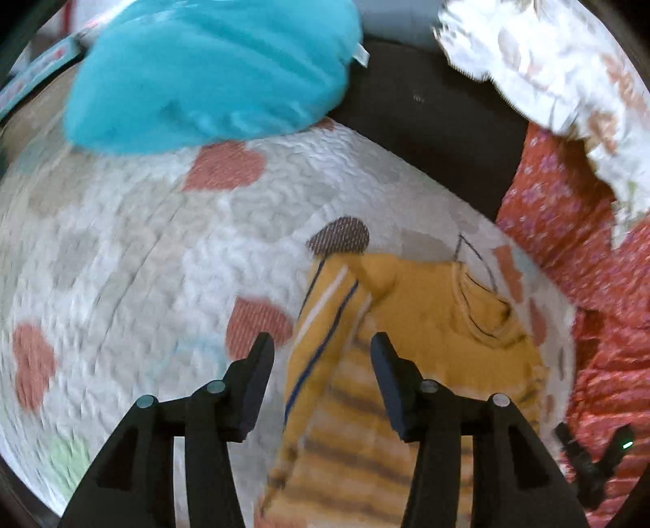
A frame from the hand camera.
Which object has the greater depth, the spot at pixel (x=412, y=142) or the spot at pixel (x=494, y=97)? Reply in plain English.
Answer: the spot at pixel (x=412, y=142)
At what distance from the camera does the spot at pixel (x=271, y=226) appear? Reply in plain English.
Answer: About 9.6 inches from the camera.
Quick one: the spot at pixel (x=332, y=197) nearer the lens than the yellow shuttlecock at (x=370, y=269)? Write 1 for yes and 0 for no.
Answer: This photo doesn't show any yellow shuttlecock.
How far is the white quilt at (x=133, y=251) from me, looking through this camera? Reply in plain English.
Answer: Estimated at 7.3 inches.
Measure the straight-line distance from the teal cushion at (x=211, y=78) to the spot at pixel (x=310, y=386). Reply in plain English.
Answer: approx 11.1 inches
